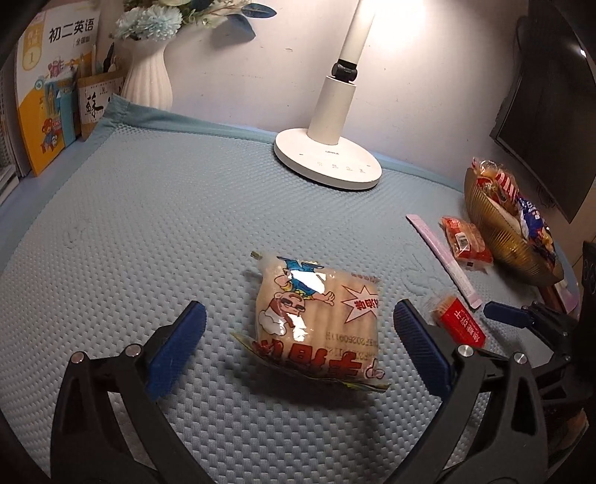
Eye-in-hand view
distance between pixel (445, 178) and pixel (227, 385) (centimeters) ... 51.4
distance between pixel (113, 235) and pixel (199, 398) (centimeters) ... 14.1
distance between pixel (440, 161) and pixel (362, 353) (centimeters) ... 50.9
